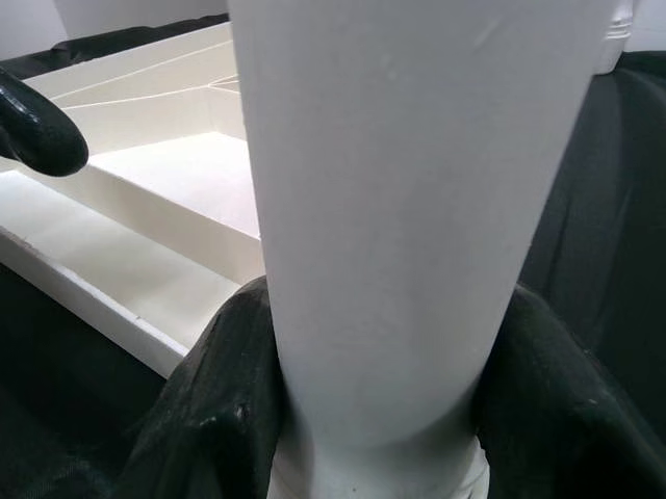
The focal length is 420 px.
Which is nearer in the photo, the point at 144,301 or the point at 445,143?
the point at 445,143

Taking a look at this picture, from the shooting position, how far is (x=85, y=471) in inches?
5.58

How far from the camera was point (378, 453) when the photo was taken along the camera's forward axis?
0.214 ft

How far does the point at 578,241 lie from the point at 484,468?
21.6 cm

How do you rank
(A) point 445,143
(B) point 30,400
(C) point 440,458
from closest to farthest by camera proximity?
(A) point 445,143
(C) point 440,458
(B) point 30,400

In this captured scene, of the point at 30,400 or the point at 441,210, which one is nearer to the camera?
the point at 441,210

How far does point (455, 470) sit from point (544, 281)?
17.7 centimetres

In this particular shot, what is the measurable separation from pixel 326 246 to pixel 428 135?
0.02 meters

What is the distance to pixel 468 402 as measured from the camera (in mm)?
66

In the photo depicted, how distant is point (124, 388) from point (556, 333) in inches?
6.32

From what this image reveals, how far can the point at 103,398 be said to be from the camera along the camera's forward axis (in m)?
0.16

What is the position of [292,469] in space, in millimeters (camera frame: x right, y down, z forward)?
(-7, 41, 76)

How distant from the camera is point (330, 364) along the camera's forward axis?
0.190ft

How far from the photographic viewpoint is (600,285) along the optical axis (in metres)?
0.22

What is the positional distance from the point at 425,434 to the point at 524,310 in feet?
0.08

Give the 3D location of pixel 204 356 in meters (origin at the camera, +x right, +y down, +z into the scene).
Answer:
(-0.019, 0.017, 0.062)

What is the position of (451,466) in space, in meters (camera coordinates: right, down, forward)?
(0.020, 0.038, 0.071)

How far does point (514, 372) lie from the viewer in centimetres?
6.2

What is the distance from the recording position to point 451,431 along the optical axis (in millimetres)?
67

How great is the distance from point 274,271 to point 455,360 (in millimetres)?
28

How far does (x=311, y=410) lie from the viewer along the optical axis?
0.213 ft

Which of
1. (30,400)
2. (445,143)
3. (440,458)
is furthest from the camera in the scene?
(30,400)

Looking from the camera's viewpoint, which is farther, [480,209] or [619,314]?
[619,314]
